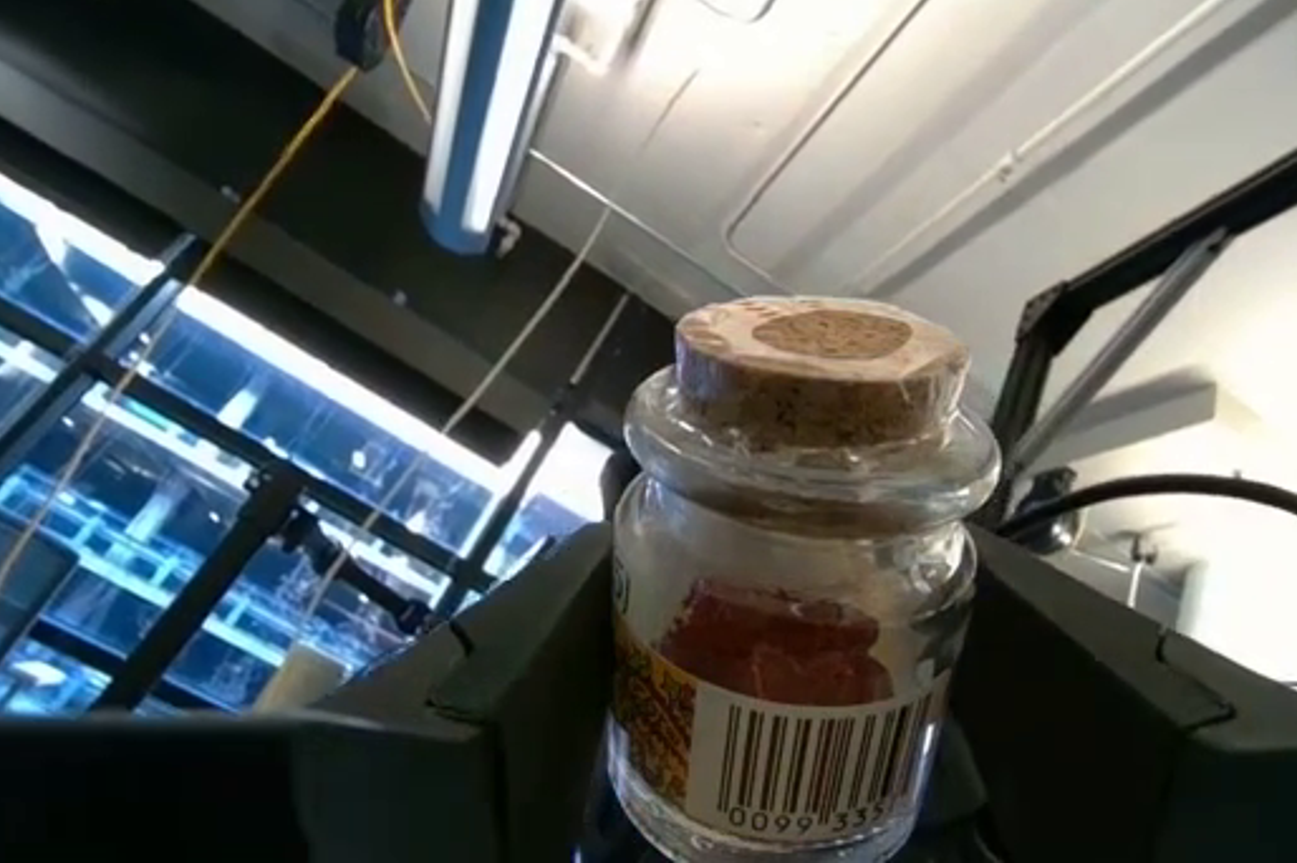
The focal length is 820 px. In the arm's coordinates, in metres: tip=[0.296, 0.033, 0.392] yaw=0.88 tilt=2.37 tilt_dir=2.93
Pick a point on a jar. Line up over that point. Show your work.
Jar: at (796, 561)
Where the gripper would land: (663, 817)
Error right in the image ≈ 0.004 m
Error up in the image ≈ -0.030 m, after correcting for the viewing angle (in raw pixels, the point is above the landing spot)
Image right, in the arm's axes = (cos(yaw), sin(yaw)) = (cos(0.88), sin(0.88)) = (0.637, 0.771)
Image up, in the arm's axes = (-sin(yaw), cos(yaw)) = (-0.771, 0.637)
Move = error right × image right + error up × image up = 0.004 × (0.637, 0.771) + (-0.030) × (-0.771, 0.637) = (0.026, -0.016) m
Goal = tip + move = (0.296, 0.033) + (0.026, -0.016) = (0.322, 0.017) m
Distance to move = √(0.026² + (-0.016)²) = 0.031 m
Lined up before the move (within 0.02 m)? 0.031 ≥ 0.02, so no
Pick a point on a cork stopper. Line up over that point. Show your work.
Cork stopper: at (806, 372)
Where the gripper would land: (663, 817)
Error right in the image ≈ -0.001 m
Error up in the image ≈ -0.041 m, after correcting for the viewing angle (in raw pixels, the point is above the landing spot)
Image right, in the arm's axes = (cos(yaw), sin(yaw)) = (cos(0.88), sin(0.88)) = (0.637, 0.771)
Image up, in the arm's axes = (-sin(yaw), cos(yaw)) = (-0.771, 0.637)
Move = error right × image right + error up × image up = -0.001 × (0.637, 0.771) + (-0.041) × (-0.771, 0.637) = (0.031, -0.027) m
Goal = tip + move = (0.296, 0.033) + (0.031, -0.027) = (0.327, 0.006) m
Distance to move = √(0.031² + (-0.027)²) = 0.041 m
Lined up before the move (within 0.02 m)? 0.041 ≥ 0.02, so no
